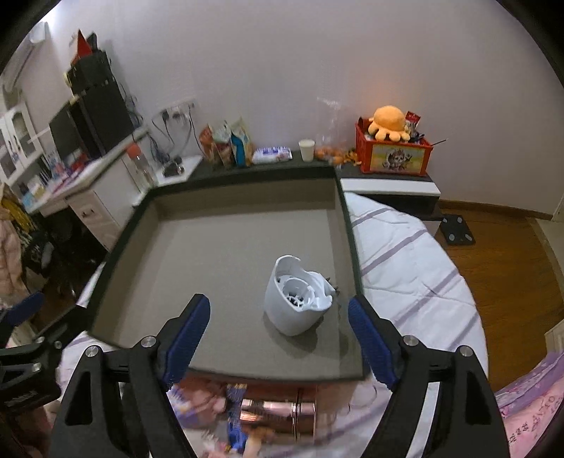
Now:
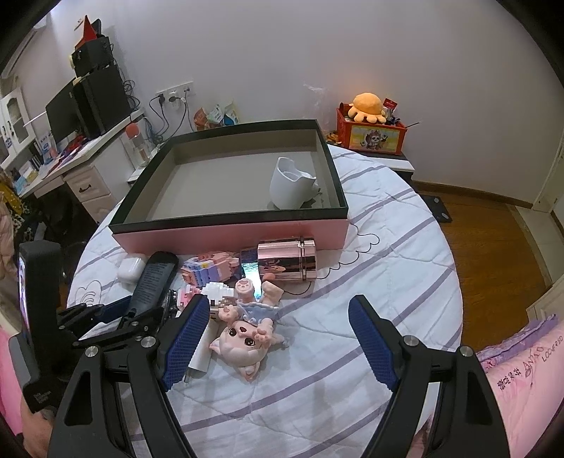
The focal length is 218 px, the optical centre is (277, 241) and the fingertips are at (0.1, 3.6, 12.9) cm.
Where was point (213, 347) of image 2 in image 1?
out of view
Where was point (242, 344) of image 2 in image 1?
out of view
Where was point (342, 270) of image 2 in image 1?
[351, 415]
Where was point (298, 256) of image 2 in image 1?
[292, 415]
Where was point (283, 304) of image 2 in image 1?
[271, 453]
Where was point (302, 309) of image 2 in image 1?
[296, 455]
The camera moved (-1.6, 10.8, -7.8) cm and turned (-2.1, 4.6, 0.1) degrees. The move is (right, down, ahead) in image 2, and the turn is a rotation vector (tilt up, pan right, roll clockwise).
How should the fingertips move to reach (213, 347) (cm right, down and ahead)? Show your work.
Match in image 1: out of view, so can't triangulate
Depth by eye ~ 16.4 cm
Right of the camera ~ -5.5 cm
Down from the camera ~ 9.0 cm
From the fingertips = (right, down, depth) - fingertips = (-5.5, 9.0, 16.4) - (0.1, 3.6, 12.9) = (-5.6, 5.4, 3.5) cm
Between the fingers? no
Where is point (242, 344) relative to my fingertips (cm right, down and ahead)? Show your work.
Match in image 1: out of view, so can't triangulate
Depth by eye ~ 15.2 cm
Right of the camera ~ -2.7 cm
Down from the camera ~ 7.9 cm
From the fingertips = (right, down, depth) - fingertips = (-2.7, 7.9, 15.2) - (0.1, 3.6, 12.9) = (-2.8, 4.3, 2.3) cm
Between the fingers? no
